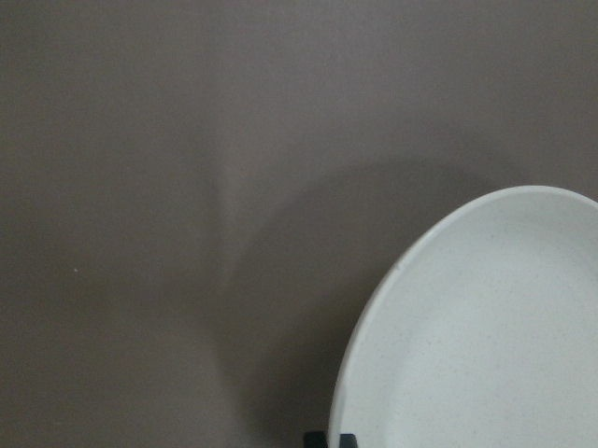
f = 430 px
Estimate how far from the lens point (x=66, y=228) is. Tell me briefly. 0.176 m from the camera.
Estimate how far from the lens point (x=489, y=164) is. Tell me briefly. 0.234 m from the camera.
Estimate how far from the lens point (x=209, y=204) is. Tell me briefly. 0.192 m from the camera.
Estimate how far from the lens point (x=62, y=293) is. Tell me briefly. 0.175 m from the camera.
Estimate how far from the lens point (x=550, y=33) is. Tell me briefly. 0.250 m from the camera.
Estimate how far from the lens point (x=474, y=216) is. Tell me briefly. 0.182 m from the camera.
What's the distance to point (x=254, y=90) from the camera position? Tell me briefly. Maybe 0.199 m.
